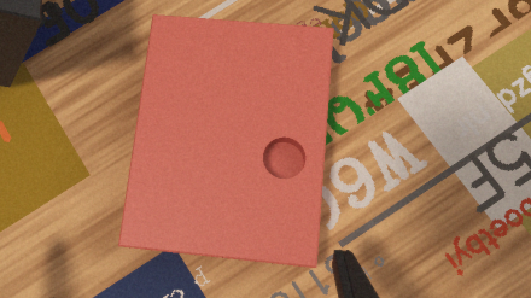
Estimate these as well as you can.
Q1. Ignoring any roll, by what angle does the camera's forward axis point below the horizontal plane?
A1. around 76 degrees

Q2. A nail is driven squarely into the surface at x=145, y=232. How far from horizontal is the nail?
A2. around 90 degrees

